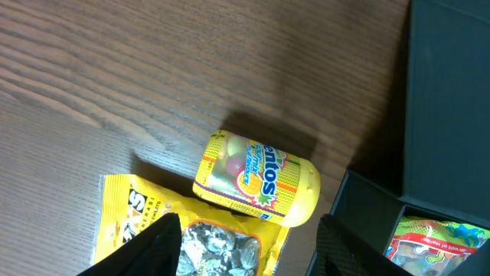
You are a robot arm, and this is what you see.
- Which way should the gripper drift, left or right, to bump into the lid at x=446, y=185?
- Right
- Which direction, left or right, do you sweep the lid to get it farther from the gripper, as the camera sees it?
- Right
